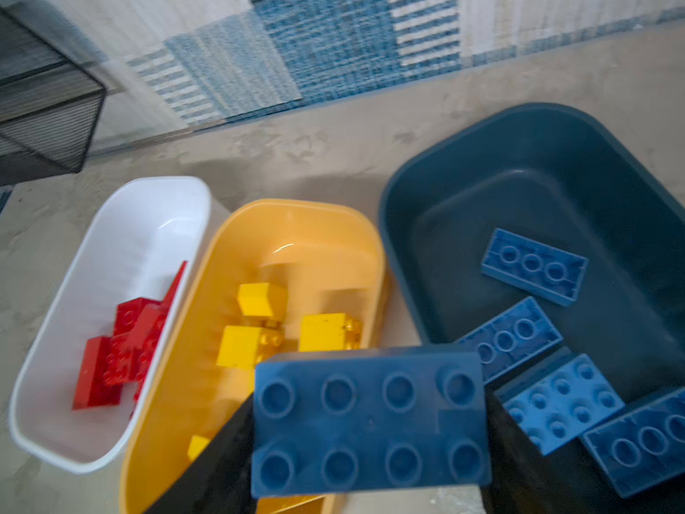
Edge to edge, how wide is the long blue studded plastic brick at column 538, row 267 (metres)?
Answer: around 0.036 metres
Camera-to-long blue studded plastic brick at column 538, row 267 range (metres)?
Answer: around 0.225 metres
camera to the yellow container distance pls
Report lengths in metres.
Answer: around 0.303 metres
